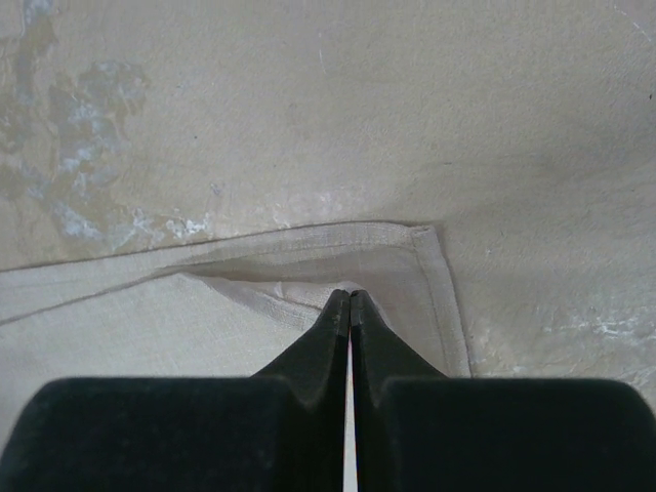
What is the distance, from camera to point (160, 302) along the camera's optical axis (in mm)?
231

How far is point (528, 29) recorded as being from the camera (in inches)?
5.86

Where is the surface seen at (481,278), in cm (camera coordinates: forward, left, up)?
(17.6, -6.2, -1.3)

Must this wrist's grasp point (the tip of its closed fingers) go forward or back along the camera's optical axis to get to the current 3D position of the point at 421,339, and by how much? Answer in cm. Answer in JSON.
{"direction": "forward", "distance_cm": 4.2}

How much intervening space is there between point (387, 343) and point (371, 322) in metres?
0.02

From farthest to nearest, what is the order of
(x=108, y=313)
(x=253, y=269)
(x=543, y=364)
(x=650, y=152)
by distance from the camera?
1. (x=108, y=313)
2. (x=253, y=269)
3. (x=543, y=364)
4. (x=650, y=152)

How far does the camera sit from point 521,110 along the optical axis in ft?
0.51

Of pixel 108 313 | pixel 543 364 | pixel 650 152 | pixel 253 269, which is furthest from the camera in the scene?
pixel 108 313

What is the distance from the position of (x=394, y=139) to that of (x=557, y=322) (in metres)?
0.10

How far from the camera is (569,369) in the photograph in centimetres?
17.4

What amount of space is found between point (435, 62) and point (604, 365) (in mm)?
135

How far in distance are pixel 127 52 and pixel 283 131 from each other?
80mm

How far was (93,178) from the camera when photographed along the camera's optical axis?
0.734 feet

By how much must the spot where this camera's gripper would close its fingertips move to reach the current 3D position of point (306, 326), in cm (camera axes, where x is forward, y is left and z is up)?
(5.8, 1.7, -2.0)

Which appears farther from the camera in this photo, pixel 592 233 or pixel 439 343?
pixel 439 343

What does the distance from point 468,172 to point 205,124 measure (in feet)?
0.37

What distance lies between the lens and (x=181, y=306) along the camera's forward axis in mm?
228

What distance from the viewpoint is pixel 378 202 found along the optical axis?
0.596ft

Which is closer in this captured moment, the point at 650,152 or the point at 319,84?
the point at 650,152

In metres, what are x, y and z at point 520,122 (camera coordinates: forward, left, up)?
(0.157, -0.069, 0.045)

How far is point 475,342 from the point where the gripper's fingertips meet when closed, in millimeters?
68

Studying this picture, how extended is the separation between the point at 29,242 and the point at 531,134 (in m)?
0.26

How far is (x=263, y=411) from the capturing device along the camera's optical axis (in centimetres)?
3.3

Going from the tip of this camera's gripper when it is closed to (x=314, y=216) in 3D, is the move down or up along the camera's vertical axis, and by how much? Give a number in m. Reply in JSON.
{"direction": "up", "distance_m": 0.030}

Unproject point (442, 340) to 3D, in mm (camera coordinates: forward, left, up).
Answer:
(188, -49, -41)

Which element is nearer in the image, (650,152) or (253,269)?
(650,152)

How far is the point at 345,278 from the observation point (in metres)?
0.20
